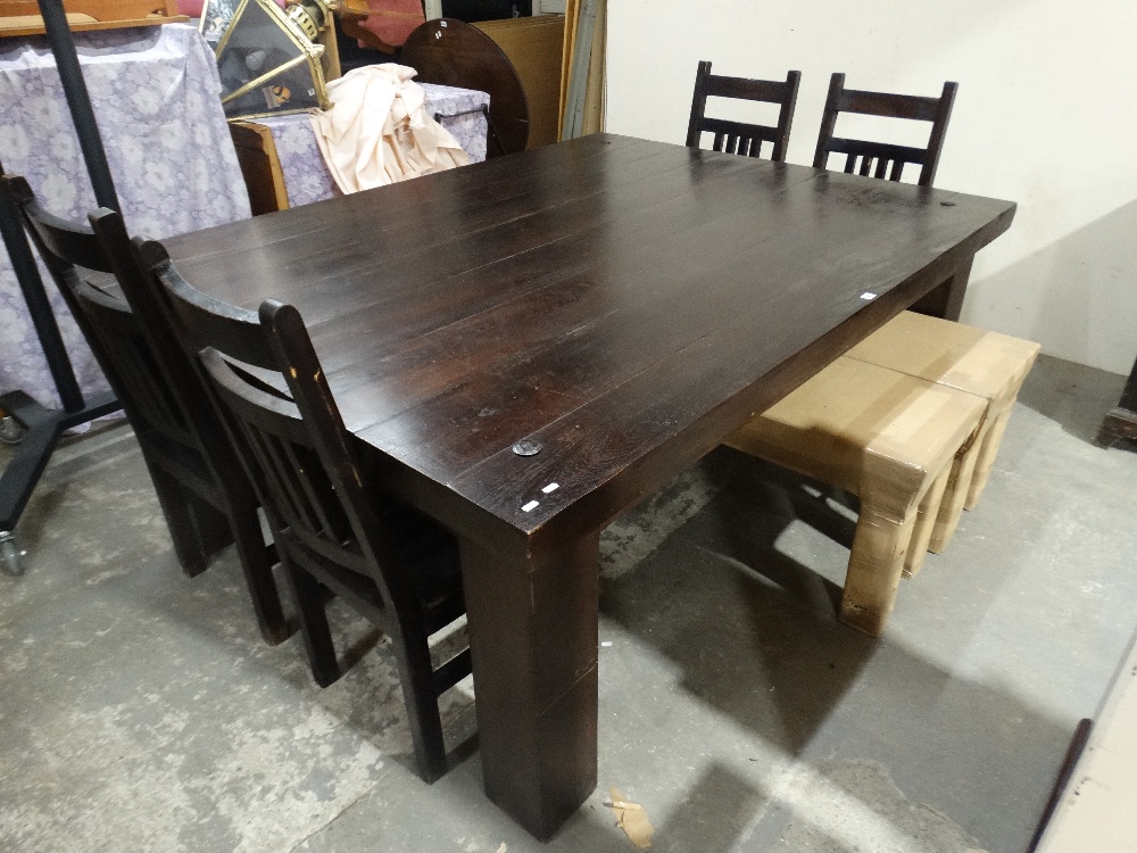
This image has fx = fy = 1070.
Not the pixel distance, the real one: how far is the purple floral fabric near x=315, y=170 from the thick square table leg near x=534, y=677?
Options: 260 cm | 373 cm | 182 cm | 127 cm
260 cm
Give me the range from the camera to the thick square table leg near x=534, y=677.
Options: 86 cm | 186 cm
186 cm
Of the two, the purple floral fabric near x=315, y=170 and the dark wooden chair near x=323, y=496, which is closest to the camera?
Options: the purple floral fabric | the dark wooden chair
the dark wooden chair
